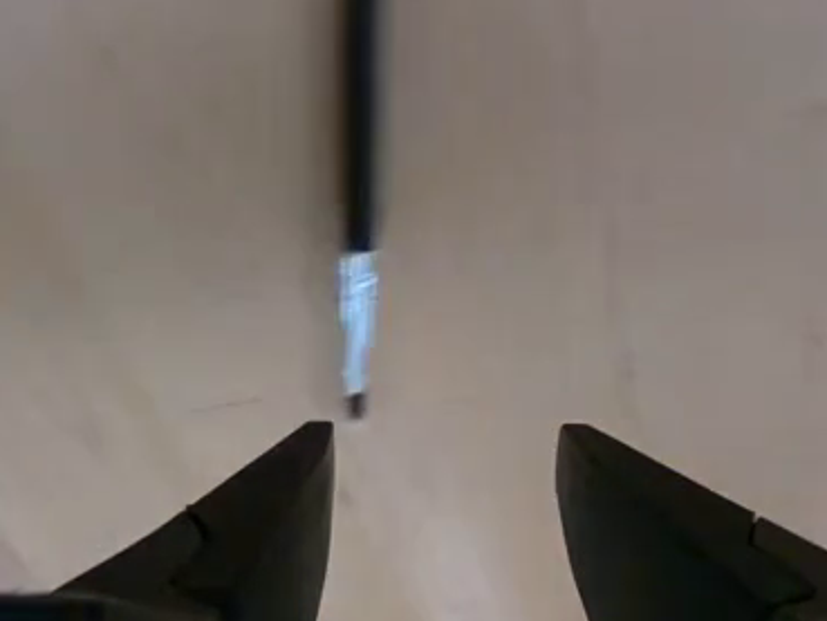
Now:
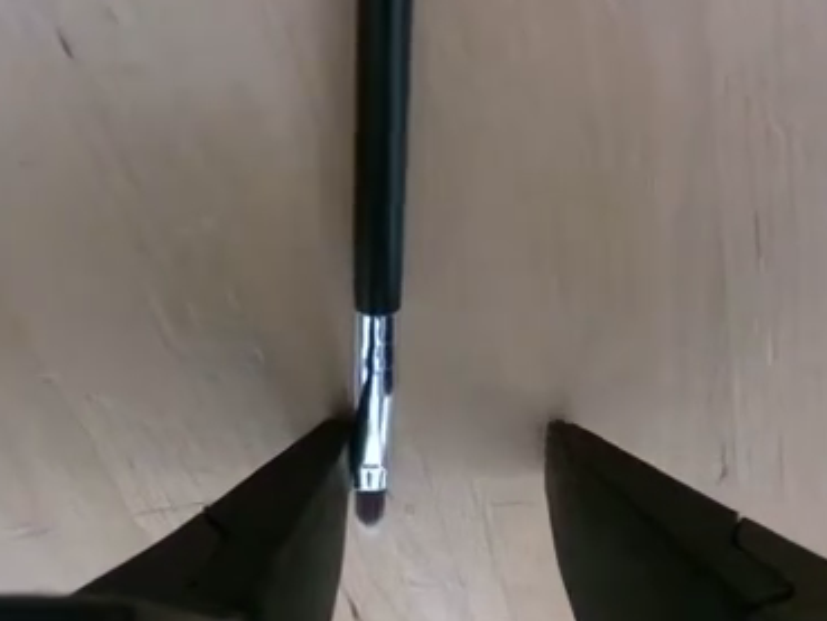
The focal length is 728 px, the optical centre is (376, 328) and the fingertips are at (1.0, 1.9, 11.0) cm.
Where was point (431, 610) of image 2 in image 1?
[409, 492]
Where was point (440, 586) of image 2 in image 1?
[416, 470]
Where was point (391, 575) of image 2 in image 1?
[374, 461]
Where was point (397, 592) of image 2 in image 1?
[380, 477]
